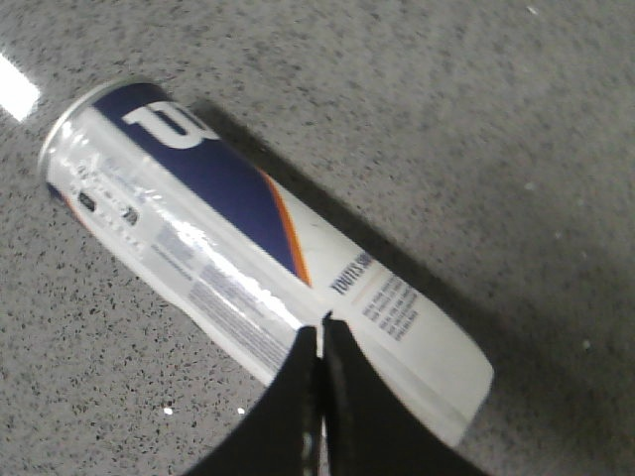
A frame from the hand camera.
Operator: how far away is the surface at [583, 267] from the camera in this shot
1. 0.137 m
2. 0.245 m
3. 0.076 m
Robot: 2
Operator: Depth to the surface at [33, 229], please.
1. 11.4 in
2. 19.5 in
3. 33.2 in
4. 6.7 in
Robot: 1
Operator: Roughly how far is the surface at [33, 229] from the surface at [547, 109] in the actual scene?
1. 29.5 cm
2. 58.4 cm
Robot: 1
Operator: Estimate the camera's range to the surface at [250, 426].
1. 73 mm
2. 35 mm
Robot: 1
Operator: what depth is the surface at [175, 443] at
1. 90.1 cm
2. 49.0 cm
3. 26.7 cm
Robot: 3
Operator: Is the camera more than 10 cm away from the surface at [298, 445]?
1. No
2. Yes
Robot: 1
